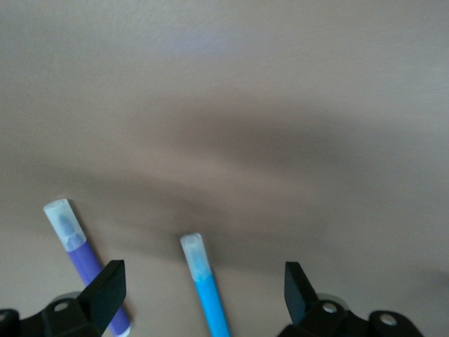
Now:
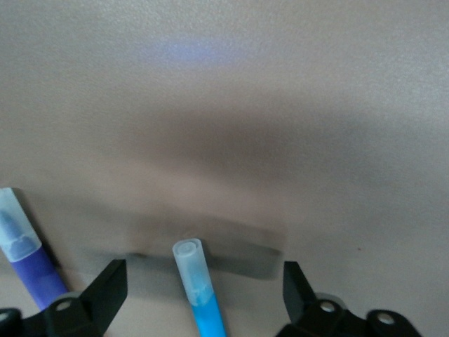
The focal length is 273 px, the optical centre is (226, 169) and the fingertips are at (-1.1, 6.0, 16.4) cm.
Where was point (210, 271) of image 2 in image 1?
[208, 257]
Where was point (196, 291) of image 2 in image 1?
[198, 271]
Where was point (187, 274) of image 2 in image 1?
[191, 259]
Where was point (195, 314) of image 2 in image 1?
[197, 288]
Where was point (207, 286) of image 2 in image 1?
[206, 268]
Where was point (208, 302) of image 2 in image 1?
[207, 279]
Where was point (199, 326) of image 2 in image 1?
[200, 297]
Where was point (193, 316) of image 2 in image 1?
[197, 290]
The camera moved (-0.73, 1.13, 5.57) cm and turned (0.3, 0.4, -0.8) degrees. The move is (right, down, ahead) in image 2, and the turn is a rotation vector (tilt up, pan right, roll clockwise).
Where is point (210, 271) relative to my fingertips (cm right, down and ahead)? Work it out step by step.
In image 1: (208, 257)
Lens distortion: small
Without the rotation = (208, 257) rotated by (-0.3, -0.4, 0.8) degrees = (205, 258)
Parallax in y = 258 - 271 = -13 px
Pixels from centre = 258 - 169 = 89 px
Depth = (focal length * move down - pixels from centre * move ahead) / parallax = (273 * 1.13 - 89 * 5.57) / (-13) = (308.49 - 495.73) / (-13) = -187.24 / (-13) = 14.4 cm
Right of the camera = (x - centre x) * depth / focal length = (210 - 226) * 14.4 / 273 = -0.8 cm
Down from the camera = (y - centre y) * depth / focal length = (271 - 169) * 14.4 / 273 = 5.4 cm
From the fingertips = (right, down, depth) - fingertips = (-0.8, 5.4, 14.4) - (-1.1, 6.0, 16.4) = (0.3, -0.6, -2.0) cm
Would closing now pinch that exact spot? yes
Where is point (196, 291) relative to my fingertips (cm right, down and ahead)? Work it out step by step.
In image 1: (198, 271)
Lens distortion: small
Without the rotation = (198, 271) rotated by (-0.3, -0.4, 0.8) degrees = (195, 272)
Parallax in y = 272 - 291 = -19 px
Pixels from centre = 272 - 169 = 103 px
Depth = (focal length * move down - pixels from centre * move ahead) / parallax = (273 * 1.13 - 103 * 5.57) / (-19) = (308.49 - 573.71) / (-19) = -265.22 / (-19) = 14.0 cm
Right of the camera = (x - centre x) * depth / focal length = (196 - 226) * 14.0 / 273 = -1.5 cm
Down from the camera = (y - centre y) * depth / focal length = (291 - 169) * 14.0 / 273 = 6.3 cm
From the fingertips = (right, down, depth) - fingertips = (-1.5, 6.3, 14.0) - (-1.1, 6.0, 16.4) = (-0.4, 0.3, -2.4) cm
Would closing now pinch that exact spot? yes
